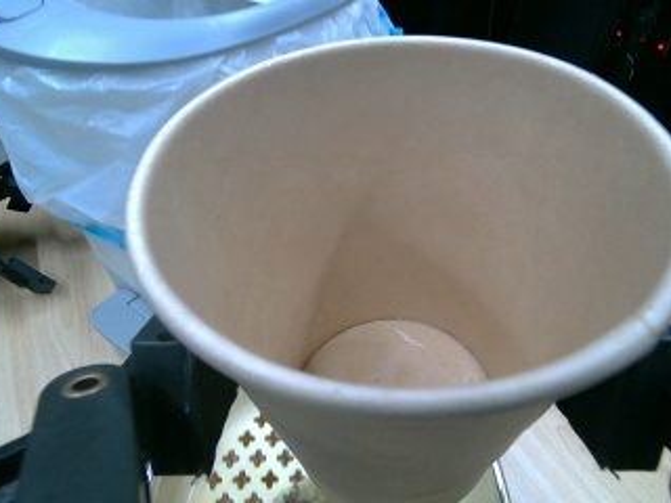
> Are the camera and point <634, 120> separated by more than 3 centimetres?
Yes
> For this image, determine the depth of point <655, 34>. Measure in cm.
163.1
> Distance of point <418, 84> from the lens, in cm?
9.1
> Point <630, 420> or point <409, 288>: which one is farther away from the camera?
point <409, 288>
> Estimate the depth separation of point <460, 116> relative to point <63, 395>. Measure in cm.
2.8
> How far apart are point <630, 420> and point <634, 120> in real space, point to point, in cm?
4.6
